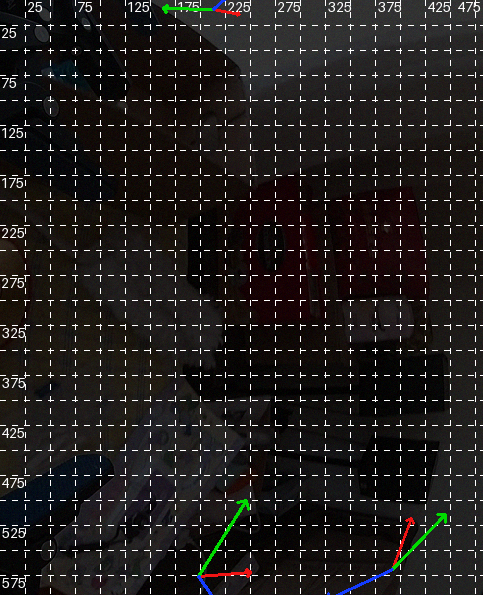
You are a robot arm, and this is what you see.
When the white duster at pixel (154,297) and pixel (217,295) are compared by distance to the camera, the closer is the white duster at pixel (154,297).
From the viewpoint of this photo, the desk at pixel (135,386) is 323 mm away.
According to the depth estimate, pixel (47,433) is 215 mm from the camera.
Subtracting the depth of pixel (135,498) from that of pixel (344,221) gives 381 mm.
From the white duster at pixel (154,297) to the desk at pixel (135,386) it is 111 mm.
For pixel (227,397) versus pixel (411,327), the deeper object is pixel (227,397).
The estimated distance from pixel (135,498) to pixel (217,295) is 520 mm.
